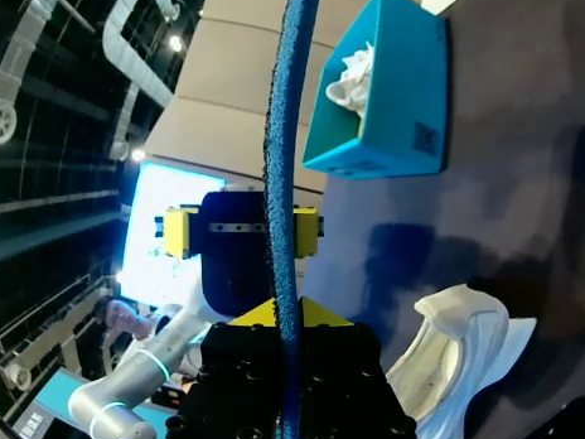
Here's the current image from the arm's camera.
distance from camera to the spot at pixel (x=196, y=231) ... 0.20 meters
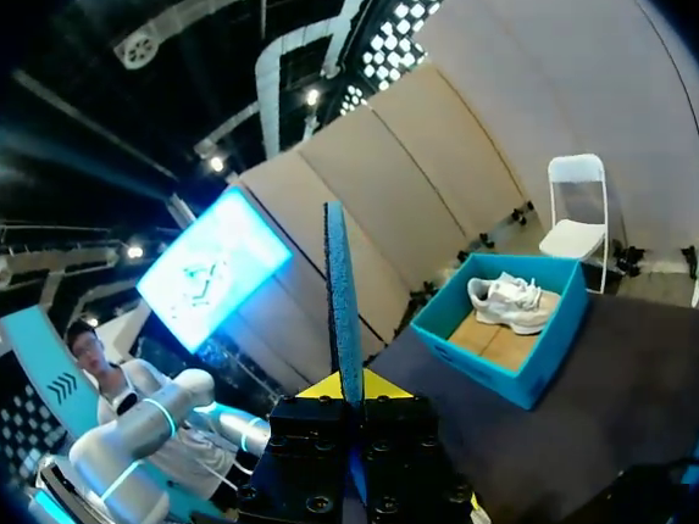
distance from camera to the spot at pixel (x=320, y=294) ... 1.91 meters
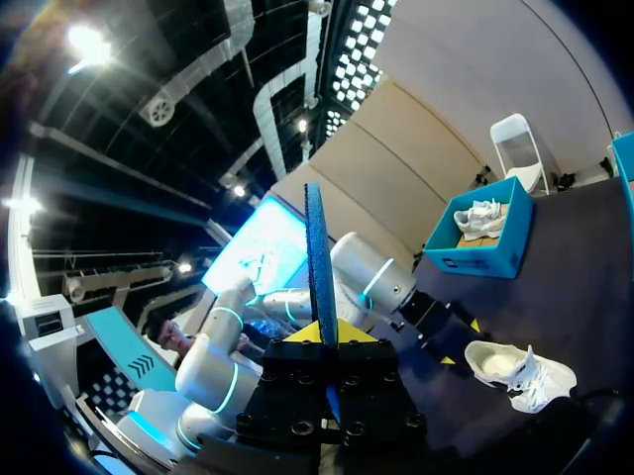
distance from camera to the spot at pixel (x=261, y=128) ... 4.71 meters
